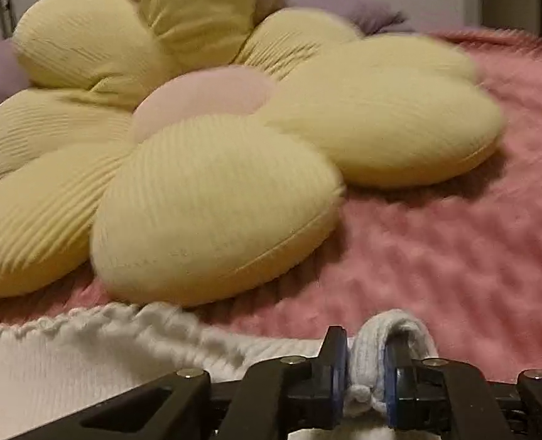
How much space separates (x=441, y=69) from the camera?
0.37 meters

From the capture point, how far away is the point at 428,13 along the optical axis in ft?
5.73

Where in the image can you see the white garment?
[368,353]

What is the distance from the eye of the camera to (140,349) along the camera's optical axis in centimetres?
19.3

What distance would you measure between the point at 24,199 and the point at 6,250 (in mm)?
42

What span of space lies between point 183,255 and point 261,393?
16.0 cm

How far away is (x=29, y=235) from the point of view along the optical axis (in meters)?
0.28

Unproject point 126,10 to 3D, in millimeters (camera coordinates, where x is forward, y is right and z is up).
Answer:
(486, -176, 237)

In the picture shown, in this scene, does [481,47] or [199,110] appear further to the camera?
[481,47]

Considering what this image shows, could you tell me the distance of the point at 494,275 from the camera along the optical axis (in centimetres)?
20.9

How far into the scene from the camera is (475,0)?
5.537ft

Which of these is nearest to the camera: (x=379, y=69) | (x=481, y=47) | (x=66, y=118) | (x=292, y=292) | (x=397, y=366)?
(x=397, y=366)

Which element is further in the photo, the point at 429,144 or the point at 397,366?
the point at 429,144

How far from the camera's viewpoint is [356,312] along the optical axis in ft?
0.70

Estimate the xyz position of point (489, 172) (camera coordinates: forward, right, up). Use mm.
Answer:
(301, 151, 34)

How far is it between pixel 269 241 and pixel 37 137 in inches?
12.47

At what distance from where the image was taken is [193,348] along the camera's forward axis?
0.19 m

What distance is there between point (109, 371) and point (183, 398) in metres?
0.13
